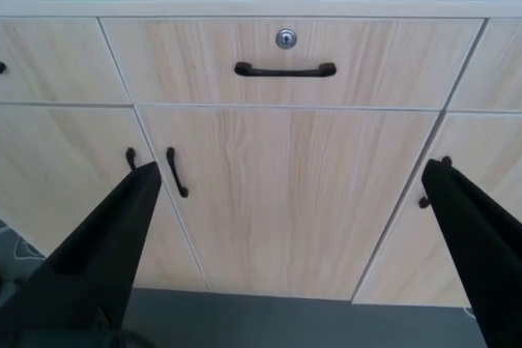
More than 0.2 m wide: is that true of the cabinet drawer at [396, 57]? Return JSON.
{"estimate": false}

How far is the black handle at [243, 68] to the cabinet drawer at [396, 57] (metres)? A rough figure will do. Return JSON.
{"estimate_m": 0.18}

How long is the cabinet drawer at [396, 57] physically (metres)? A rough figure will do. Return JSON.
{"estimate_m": 0.41}

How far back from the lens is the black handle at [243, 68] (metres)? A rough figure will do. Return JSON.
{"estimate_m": 0.40}

